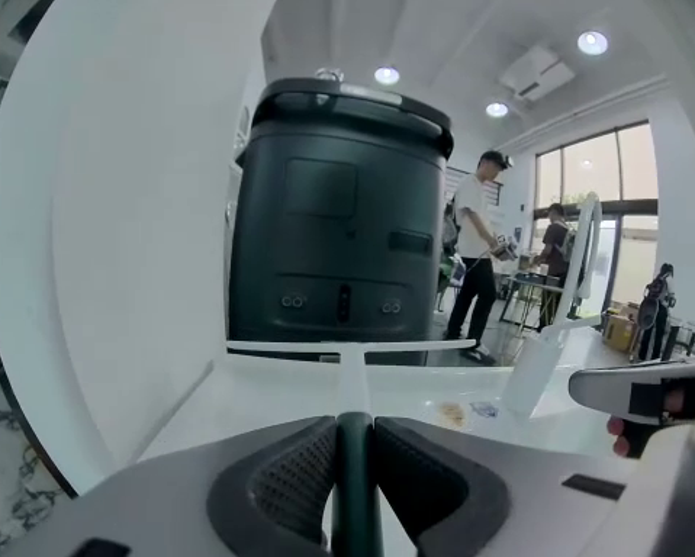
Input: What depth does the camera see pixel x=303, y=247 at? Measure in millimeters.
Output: 466 millimeters.
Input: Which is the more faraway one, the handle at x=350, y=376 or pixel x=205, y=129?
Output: Pixel x=205, y=129.
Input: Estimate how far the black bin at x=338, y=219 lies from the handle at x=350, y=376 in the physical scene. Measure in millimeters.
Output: 388 millimeters.
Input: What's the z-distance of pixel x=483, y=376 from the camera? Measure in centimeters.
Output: 29.2 centimeters.
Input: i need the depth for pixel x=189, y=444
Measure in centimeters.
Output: 14.1 centimeters.
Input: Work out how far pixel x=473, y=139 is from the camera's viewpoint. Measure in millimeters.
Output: 4804 millimeters.
